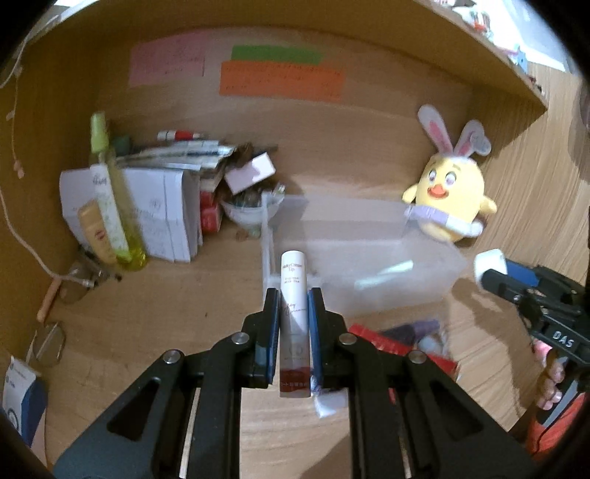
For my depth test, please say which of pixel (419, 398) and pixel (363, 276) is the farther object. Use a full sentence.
Of pixel (419, 398) and pixel (363, 276), the more remote from the camera is pixel (363, 276).

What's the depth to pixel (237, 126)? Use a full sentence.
The z-distance from the camera to pixel (237, 126) is 0.351 m.

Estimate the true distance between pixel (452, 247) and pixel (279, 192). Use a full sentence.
The segment joining pixel (452, 247) and pixel (279, 192) has a length of 0.283 m.

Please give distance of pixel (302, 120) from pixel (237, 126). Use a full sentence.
The straight-line distance between pixel (302, 120) and pixel (237, 126) is 0.113 m.

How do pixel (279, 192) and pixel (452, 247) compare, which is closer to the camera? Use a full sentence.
Measured from the camera, the closer of pixel (279, 192) and pixel (452, 247) is pixel (452, 247).

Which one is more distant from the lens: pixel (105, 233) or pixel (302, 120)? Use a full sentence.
Checking pixel (105, 233) against pixel (302, 120), the farther from the camera turns out to be pixel (302, 120).

